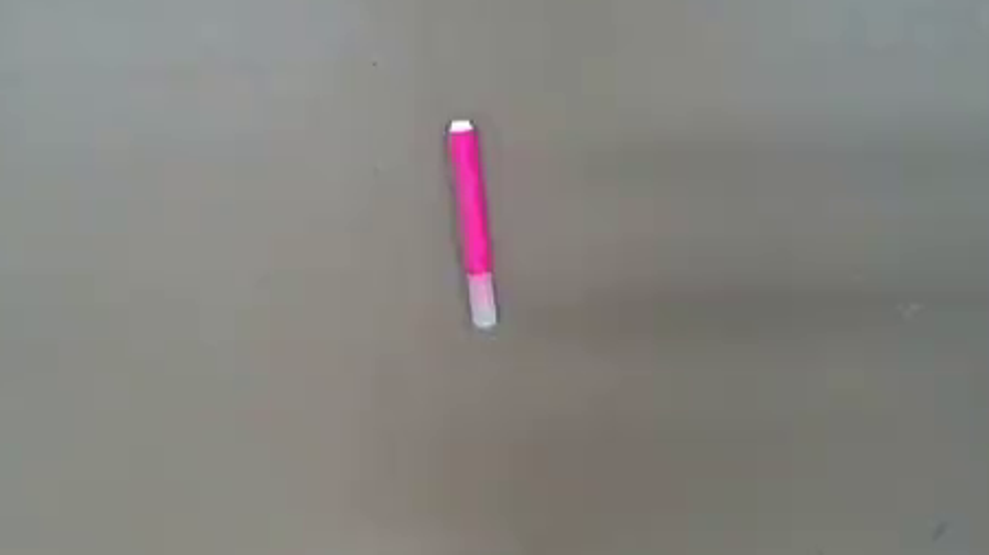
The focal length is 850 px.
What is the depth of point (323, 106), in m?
0.53
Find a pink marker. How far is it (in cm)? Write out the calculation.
Position in the image: (465, 150)
Opposite edges: (462, 120), (484, 327)
Size in pixels = √((484 − 462)² + (327 − 120)²) = 208 px
Actual size ≈ 13.4 cm
Depth = focal length × actual size / size in pixels = 850 × 13.4 / 208 = 54.8 cm
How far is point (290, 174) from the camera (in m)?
0.54
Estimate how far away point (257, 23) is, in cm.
51.8
